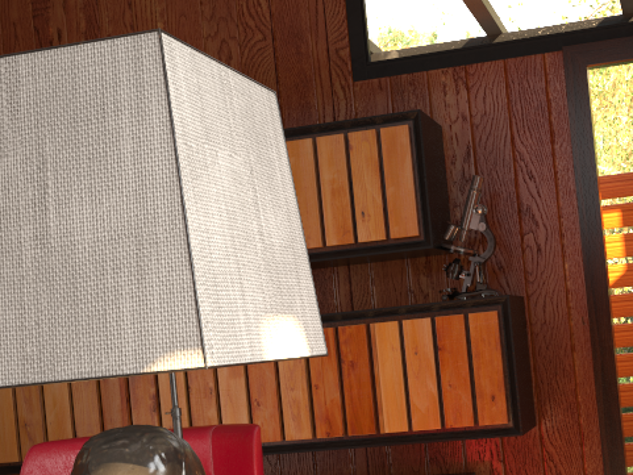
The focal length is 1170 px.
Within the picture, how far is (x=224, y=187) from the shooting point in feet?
3.37

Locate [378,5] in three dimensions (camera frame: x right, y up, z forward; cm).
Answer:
(19, 71, 368)

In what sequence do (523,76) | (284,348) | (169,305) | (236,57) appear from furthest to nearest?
(236,57), (523,76), (284,348), (169,305)

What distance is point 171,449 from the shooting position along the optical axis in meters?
1.09

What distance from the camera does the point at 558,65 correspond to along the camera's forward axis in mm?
3472

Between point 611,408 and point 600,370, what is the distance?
116mm

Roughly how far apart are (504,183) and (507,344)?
560mm

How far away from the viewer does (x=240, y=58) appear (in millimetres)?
3785

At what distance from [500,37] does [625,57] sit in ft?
1.26

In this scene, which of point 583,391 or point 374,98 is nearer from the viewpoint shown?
point 583,391

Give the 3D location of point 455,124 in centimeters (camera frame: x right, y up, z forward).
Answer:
(42, 34, 355)

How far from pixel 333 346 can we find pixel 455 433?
1.39ft

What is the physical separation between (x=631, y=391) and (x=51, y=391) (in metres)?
3.89

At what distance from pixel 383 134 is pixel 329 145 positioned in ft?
0.52

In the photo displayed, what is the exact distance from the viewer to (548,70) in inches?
137

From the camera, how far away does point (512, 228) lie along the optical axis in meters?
3.48

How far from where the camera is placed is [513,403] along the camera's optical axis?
3.16m

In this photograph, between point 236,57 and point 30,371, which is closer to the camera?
point 30,371

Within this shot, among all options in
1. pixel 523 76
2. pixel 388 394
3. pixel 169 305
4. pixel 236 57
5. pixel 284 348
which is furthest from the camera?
pixel 236 57

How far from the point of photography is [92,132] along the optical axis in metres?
0.97

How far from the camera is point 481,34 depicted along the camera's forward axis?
357cm

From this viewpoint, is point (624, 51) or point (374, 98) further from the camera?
point (374, 98)

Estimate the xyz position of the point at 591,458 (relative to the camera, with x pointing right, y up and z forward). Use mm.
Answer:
(812, -652, 3363)
